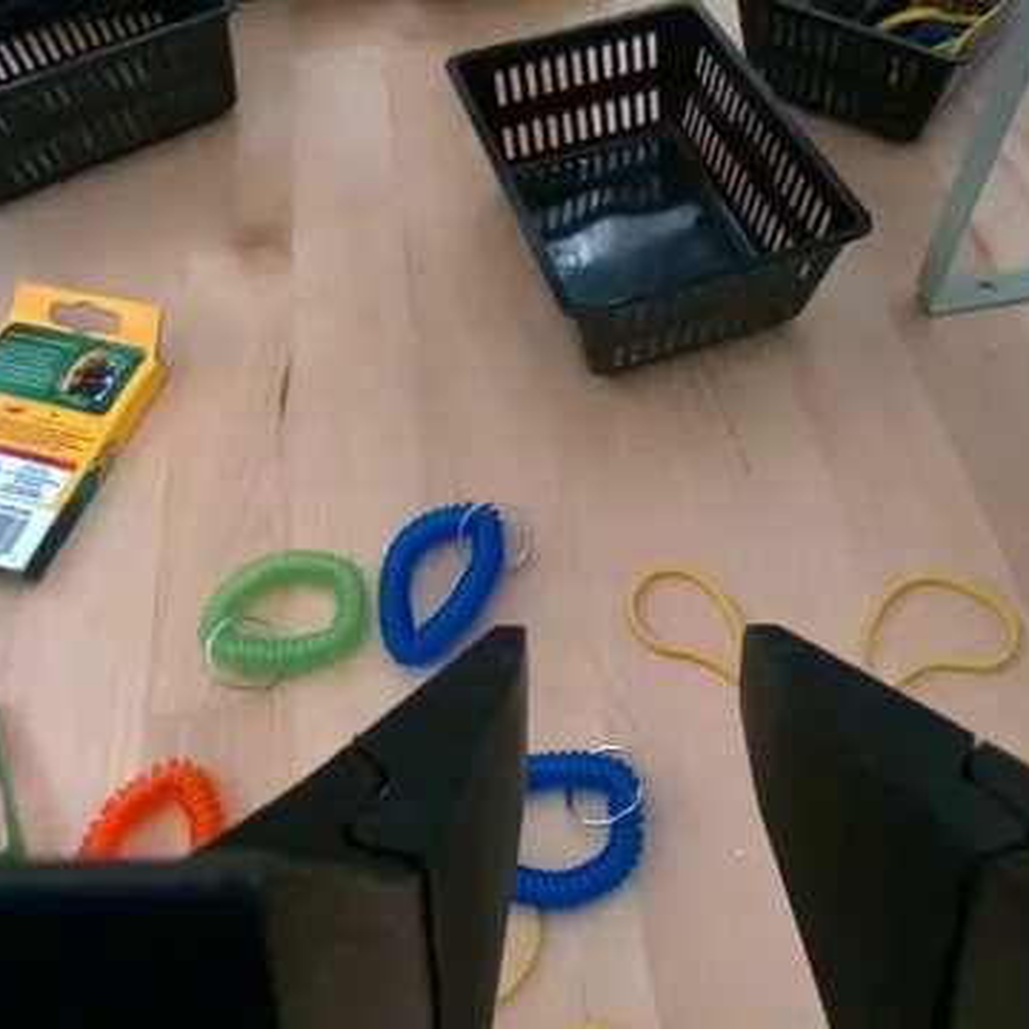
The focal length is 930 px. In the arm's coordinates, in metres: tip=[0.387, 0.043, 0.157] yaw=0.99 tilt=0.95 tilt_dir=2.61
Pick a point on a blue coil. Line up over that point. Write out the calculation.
Blue coil: at (578, 816)
Where the gripper would land: (639, 923)
Offset right in the picture ≈ -0.016 m
Offset up in the picture ≈ 0.029 m
Picture right, in the arm's axes = (cos(yaw), sin(yaw)) = (cos(0.99), sin(0.99)) = (0.549, 0.836)
Picture up, in the arm's axes = (-sin(yaw), cos(yaw)) = (-0.836, 0.549)
Move = offset right × picture right + offset up × picture up = -0.016 × (0.549, 0.836) + 0.029 × (-0.836, 0.549) = (-0.033, 0.003) m
Target = tip + move = (0.387, 0.043) + (-0.033, 0.003) = (0.354, 0.046) m
Length of the move = √((-0.033)² + 0.003²) = 0.033 m
Lined up to begin with (within 0.02 m)? 0.033 ≥ 0.02, so no
